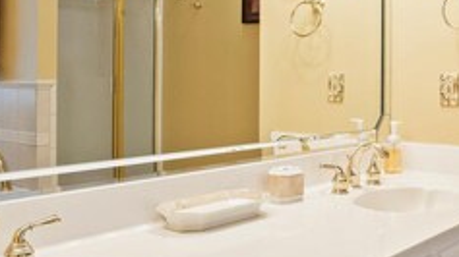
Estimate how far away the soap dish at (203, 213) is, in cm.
131.1
